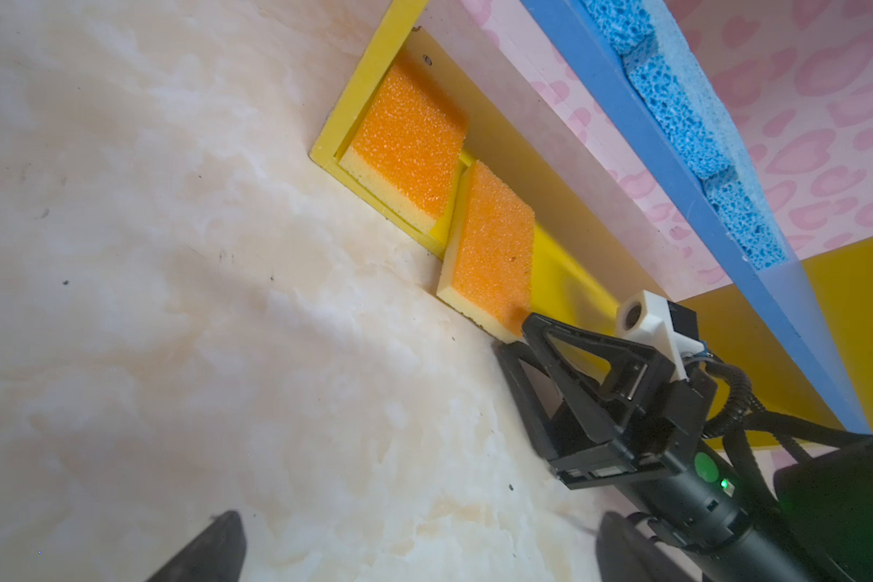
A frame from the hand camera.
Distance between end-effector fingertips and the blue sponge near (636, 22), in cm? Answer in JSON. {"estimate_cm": 20.6}
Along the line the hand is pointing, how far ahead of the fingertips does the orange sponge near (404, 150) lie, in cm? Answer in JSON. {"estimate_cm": 19.1}
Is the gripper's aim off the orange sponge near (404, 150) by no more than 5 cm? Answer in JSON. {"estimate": false}
